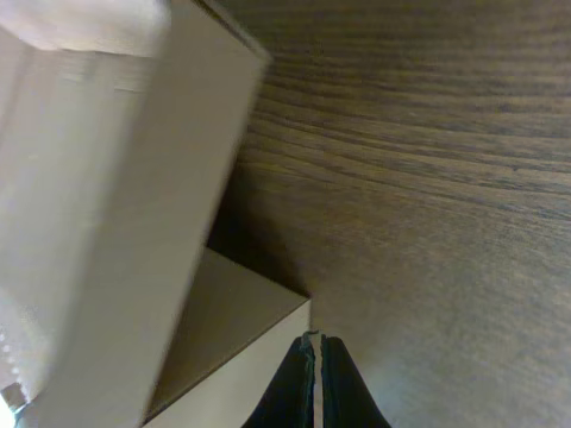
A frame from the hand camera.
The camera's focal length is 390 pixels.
Question: At what distance from the camera does pixel (470, 379) appear?
Answer: Roughly 0.152 m.

Question: How far away from the viewer does pixel (380, 117) sit?
Answer: Roughly 0.141 m.

Question: Depth estimate for pixel (389, 327), please.
Answer: Roughly 0.172 m.

